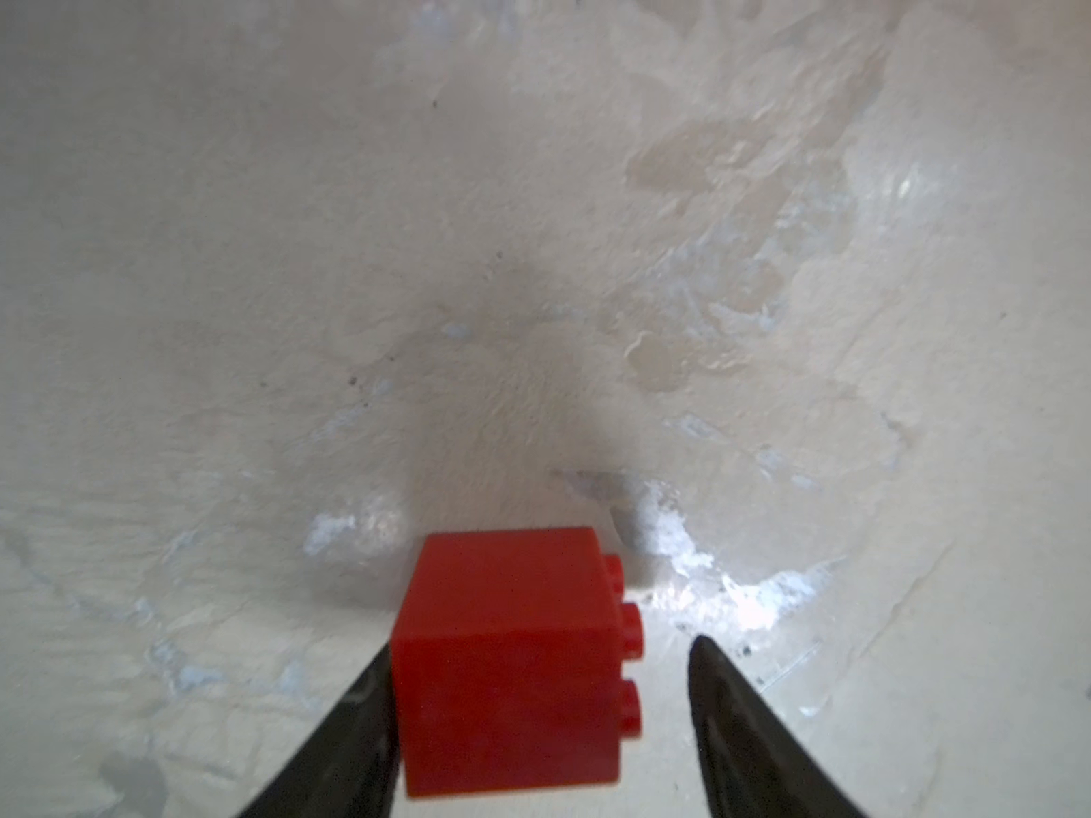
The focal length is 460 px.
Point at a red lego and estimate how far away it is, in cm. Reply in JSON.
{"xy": [516, 632], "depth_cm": 7.3}
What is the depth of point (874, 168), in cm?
9.4
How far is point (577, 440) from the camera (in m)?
0.102
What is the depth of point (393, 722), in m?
0.075
